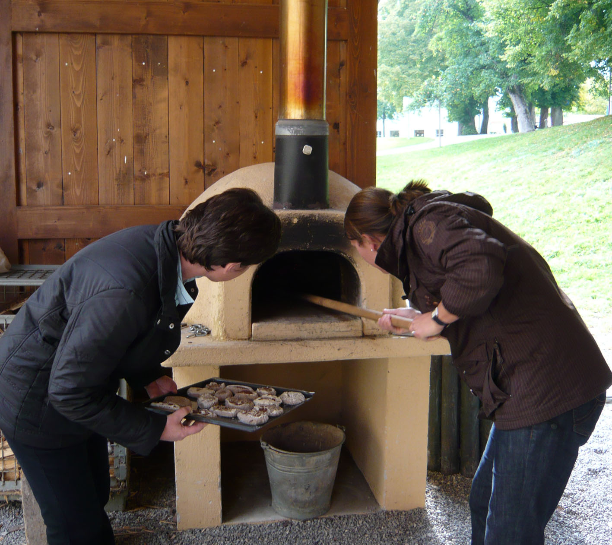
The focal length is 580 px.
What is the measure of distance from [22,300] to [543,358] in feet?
8.76

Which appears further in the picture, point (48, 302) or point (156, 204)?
point (156, 204)

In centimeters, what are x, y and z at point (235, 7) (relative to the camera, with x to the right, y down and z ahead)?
(-43, -161, 354)

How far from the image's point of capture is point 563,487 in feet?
6.00

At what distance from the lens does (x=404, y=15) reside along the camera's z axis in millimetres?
13000

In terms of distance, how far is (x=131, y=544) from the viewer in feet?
9.01

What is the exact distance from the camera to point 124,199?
142 inches

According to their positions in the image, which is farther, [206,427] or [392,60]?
[392,60]

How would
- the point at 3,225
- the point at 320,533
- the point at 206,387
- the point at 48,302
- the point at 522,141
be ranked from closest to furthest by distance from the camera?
the point at 48,302, the point at 206,387, the point at 320,533, the point at 3,225, the point at 522,141

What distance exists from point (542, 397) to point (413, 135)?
1377 cm

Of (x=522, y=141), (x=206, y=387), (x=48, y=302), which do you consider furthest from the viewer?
(x=522, y=141)

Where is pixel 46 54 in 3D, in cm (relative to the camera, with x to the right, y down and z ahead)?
(-155, -130, 347)

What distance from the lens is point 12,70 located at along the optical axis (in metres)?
3.43

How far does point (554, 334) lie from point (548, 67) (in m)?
10.7

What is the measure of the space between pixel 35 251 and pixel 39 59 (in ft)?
3.78

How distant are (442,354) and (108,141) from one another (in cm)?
234

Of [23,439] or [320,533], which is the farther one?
[320,533]

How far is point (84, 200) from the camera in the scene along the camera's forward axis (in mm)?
3590

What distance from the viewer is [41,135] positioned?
352cm

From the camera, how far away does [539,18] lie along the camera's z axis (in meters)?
10.6

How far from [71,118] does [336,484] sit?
8.75 feet

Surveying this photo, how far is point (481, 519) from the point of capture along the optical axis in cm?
217

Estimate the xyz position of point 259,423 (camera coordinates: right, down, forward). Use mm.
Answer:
(-161, 521, 2018)
